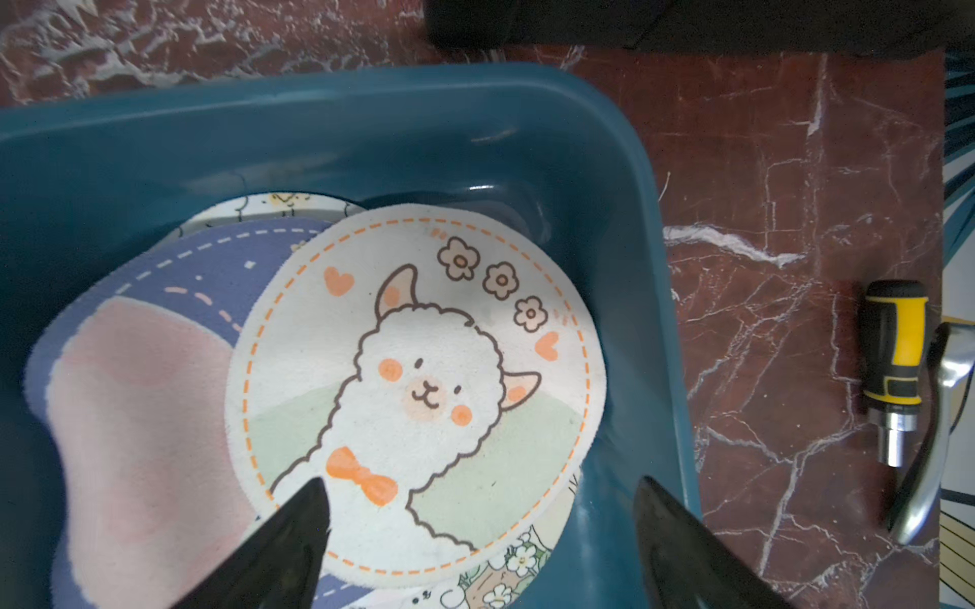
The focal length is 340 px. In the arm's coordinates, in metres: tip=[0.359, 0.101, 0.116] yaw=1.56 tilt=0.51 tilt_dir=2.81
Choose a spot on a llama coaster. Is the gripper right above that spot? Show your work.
Llama coaster: at (416, 390)
Going straight down, the gripper lands at: (454, 413)
Gap right in the image ~ -0.018 m
Gap up in the image ~ 0.011 m
Image right, in the arm's axes = (cos(yaw), sin(yaw)) = (cos(1.56), sin(1.56)) = (0.011, 1.000)
Image up, in the arm's axes = (-sin(yaw), cos(yaw)) = (-1.000, 0.011)
Move = gap right * image right + gap up * image up = -0.018 * (0.011, 1.000) + 0.011 * (-1.000, 0.011) = (-0.011, -0.018) m
New position = tip + move = (0.359, 0.101) + (-0.011, -0.018) = (0.348, 0.083) m
Length of the move = sqrt((-0.011)**2 + (-0.018)**2) = 0.021 m
Lined up (within 0.02 m)? 0.021 >= 0.02, so no
